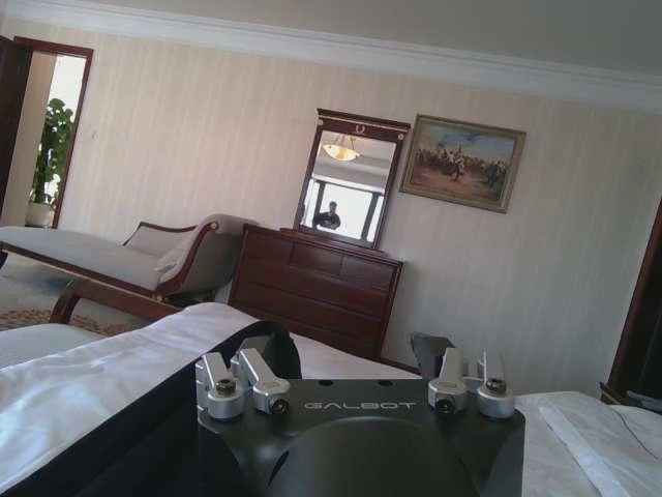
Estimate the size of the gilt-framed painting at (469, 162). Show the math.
True size ≈ 79.4 cm
Edges: (410, 150), (515, 172)
Apparent size = √((515 − 410)² + (172 − 150)²) = 107 px
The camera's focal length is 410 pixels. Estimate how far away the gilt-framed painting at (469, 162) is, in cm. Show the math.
Depth = focal length × true size / apparent size = 410 × 79.4 / 107 = 304.2 cm
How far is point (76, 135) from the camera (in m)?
3.87
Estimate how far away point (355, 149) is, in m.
3.23
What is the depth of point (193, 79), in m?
3.59
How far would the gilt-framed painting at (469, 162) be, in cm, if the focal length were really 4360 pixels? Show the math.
Depth = focal length × true size / apparent size = 4360 × 79.4 / 107 = 3235.4 cm
